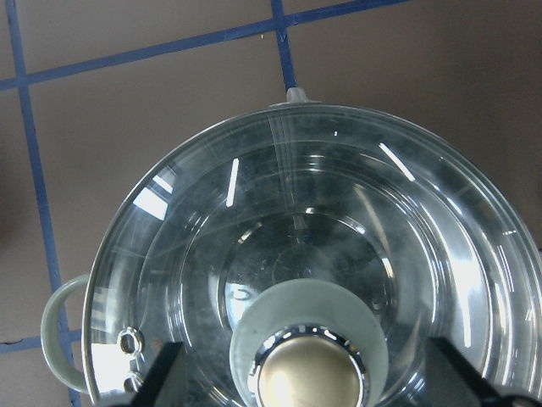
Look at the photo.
What's the distance from my viewpoint to the spot at [201, 59], in inches?
13.7 inches
When you look at this photo, can you tell me which of the two, the spot at [339, 335] or the spot at [529, 67], is positioned farther away from the camera that took it?
the spot at [529, 67]
Judging from the image, how far is the spot at [513, 393] from the spot at [445, 67], in inches?
9.9 inches
Estimate the distance between the camera and the spot at [445, 67]. In inches, please.
13.1 inches
